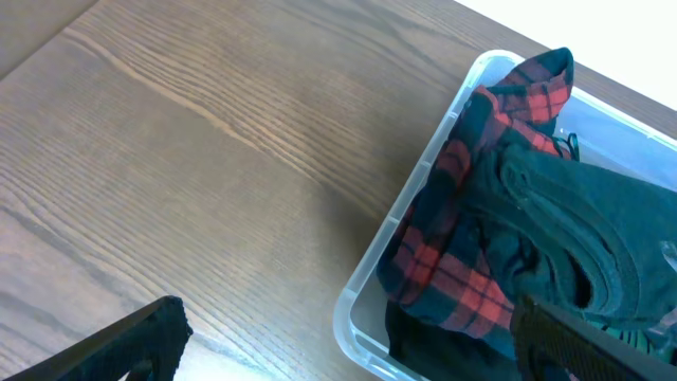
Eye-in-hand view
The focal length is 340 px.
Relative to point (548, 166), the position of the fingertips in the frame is lower.
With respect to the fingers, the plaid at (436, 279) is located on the right.
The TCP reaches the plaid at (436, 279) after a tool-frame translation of 3 in right, 3 in down and 5 in forward.
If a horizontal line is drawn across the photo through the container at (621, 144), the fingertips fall below it.
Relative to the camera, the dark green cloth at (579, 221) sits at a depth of 8 in.
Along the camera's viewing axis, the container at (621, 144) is 12 in out.
